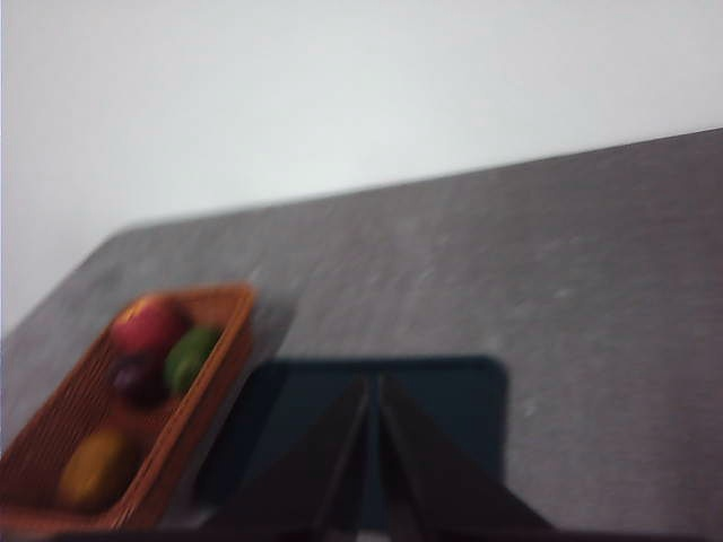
- depth reading for the red fruit at <148, 324>: 22.4 inches
- nearer to lens (the golden fruit at <194, 358> / the plate at <453, 395>): the plate
- point-to-point distance the plate at <453, 395>–the golden fruit at <194, 358>: 10.3 inches
- the point at <572, 125> → the red fruit at <148, 324> length: 22.8 inches
